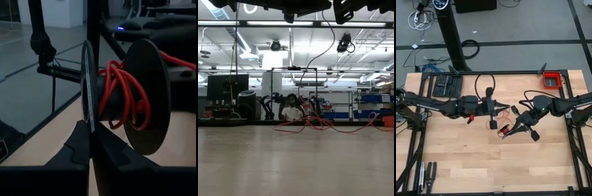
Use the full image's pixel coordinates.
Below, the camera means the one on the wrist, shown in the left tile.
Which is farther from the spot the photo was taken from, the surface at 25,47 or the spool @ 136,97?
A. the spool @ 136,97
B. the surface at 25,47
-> B
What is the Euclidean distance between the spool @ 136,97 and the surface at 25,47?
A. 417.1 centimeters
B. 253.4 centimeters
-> A
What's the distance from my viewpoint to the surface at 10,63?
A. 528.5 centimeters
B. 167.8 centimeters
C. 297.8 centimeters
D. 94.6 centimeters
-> C
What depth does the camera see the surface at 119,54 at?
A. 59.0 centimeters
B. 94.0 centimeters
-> A
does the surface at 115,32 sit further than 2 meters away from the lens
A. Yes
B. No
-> B
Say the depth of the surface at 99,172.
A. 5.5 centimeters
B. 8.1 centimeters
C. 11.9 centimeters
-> B
